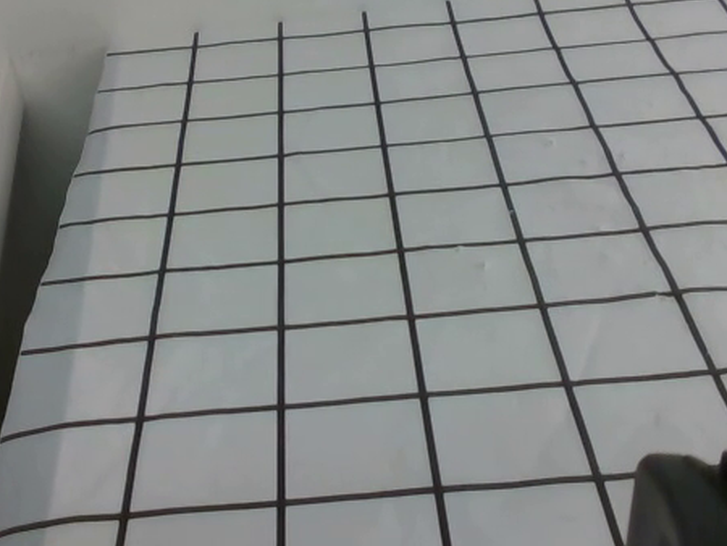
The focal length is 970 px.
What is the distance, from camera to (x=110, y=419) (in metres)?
0.35

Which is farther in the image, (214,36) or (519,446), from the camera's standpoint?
(214,36)

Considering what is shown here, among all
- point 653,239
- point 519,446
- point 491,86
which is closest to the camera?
point 519,446

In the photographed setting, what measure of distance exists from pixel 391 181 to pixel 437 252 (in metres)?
0.06

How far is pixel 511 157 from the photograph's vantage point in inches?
18.14

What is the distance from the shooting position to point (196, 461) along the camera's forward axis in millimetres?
334

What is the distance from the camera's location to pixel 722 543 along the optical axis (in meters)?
0.09

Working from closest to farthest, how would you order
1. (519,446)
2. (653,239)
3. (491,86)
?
1. (519,446)
2. (653,239)
3. (491,86)

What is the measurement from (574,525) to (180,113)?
306 mm

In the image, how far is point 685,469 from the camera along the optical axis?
10.6cm

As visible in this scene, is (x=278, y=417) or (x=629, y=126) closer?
(x=278, y=417)

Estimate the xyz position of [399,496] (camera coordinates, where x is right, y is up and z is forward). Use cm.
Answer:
(1.2, -7.3, 31.9)

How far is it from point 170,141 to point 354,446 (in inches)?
8.73

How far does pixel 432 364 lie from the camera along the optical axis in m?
0.36

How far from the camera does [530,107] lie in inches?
19.39

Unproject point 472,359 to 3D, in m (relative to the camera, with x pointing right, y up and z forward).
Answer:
(0.040, -0.032, 0.363)

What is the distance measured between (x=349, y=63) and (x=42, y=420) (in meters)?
0.27

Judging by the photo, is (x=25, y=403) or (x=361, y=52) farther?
(x=361, y=52)

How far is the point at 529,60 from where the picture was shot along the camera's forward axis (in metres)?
0.53

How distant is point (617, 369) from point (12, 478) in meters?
0.22

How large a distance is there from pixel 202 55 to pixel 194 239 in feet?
0.56

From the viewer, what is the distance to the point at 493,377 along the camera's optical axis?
1.170 feet

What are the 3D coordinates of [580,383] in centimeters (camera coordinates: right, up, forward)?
(7.7, -4.0, 35.2)
